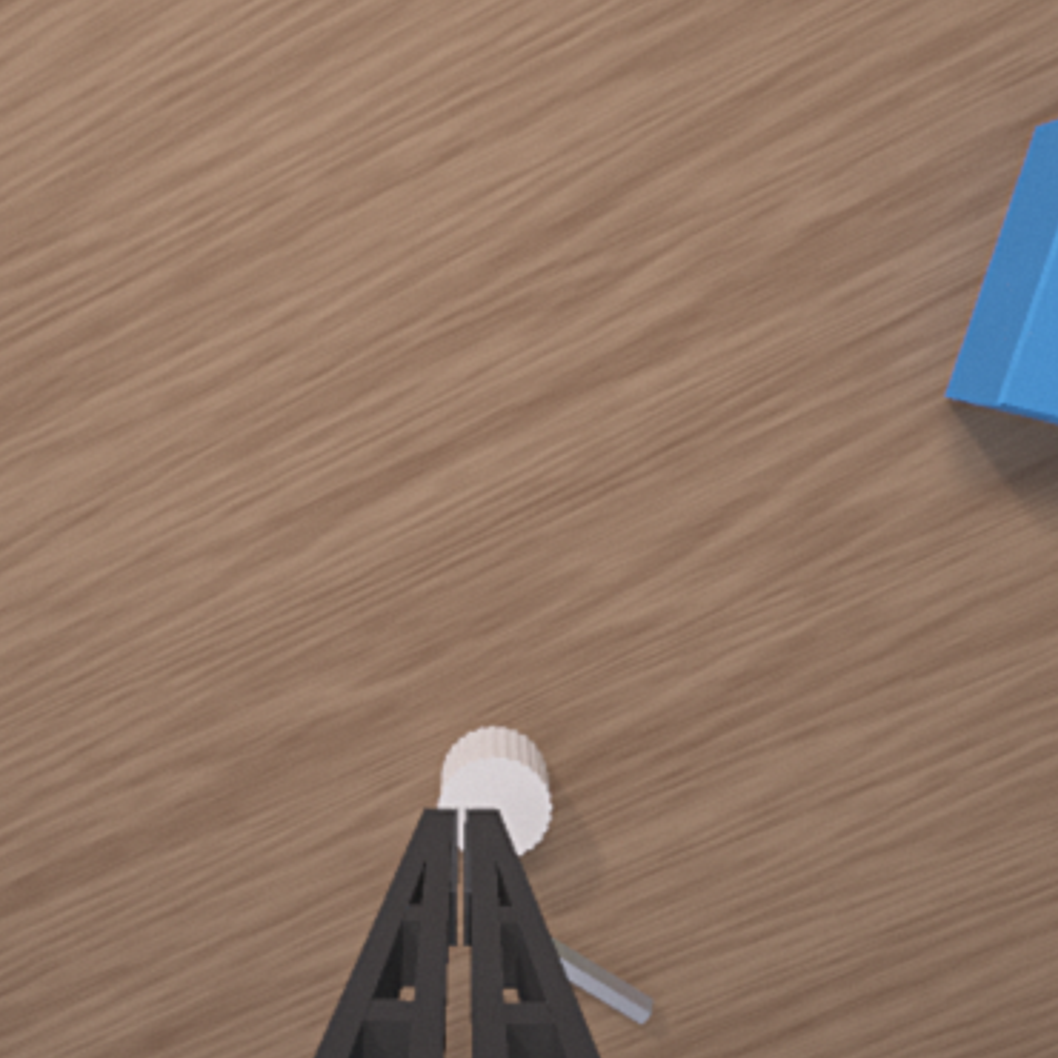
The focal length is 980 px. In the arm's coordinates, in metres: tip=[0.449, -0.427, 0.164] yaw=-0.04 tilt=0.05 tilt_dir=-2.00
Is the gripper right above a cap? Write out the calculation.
Cap: at (498, 782)
Where the gripper would land: (472, 609)
Offset right in the picture ≈ 0.008 m
Offset up in the picture ≈ -0.038 m
Picture right, in the arm's axes = (cos(yaw), sin(yaw)) = (cos(-0.04), sin(-0.04)) = (0.999, -0.040)
Picture up, in the arm's axes = (-sin(yaw), cos(yaw)) = (0.040, 0.999)
Move = offset right × picture right + offset up × picture up = 0.008 × (0.999, -0.040) + (-0.038) × (0.040, 0.999) = (0.006, -0.038) m
New position = tip + move = (0.449, -0.427) + (0.006, -0.038) = (0.455, -0.465) m
Distance to move = √(0.006² + (-0.038)²) = 0.038 m
Lined up (within 0.02 m)? 0.038 ≥ 0.02, so no
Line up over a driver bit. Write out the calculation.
Driver bit: at (604, 985)
Where the gripper would land: (472, 609)
Offset right in the picture ≈ 0.037 m
Offset up in the picture ≈ -0.101 m
Picture right, in the arm's axes = (cos(yaw), sin(yaw)) = (cos(-0.04), sin(-0.04)) = (0.999, -0.040)
Picture up, in the arm's axes = (-sin(yaw), cos(yaw)) = (0.040, 0.999)
Move = offset right × picture right + offset up × picture up = 0.037 × (0.999, -0.040) + (-0.101) × (0.040, 0.999) = (0.033, -0.102) m
New position = tip + move = (0.449, -0.427) + (0.033, -0.102) = (0.482, -0.529) m
Distance to move = √(0.033² + (-0.102)²) = 0.107 m
Lined up to begin with (within 0.02 m)? 0.107 ≥ 0.02, so no
